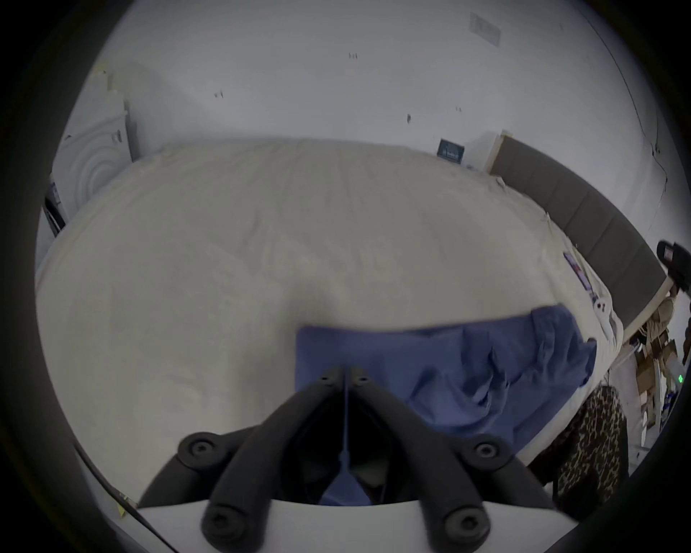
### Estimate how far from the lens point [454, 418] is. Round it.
That's 12cm.

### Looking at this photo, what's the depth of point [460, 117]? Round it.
78cm, roughly.

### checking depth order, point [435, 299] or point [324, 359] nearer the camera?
Point [324, 359] is nearer the lens.

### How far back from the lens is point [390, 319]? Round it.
Roughly 20cm from the viewpoint.

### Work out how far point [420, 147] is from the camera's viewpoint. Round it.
Somewhere near 93cm.

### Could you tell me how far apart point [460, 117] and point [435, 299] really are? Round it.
About 119cm apart.

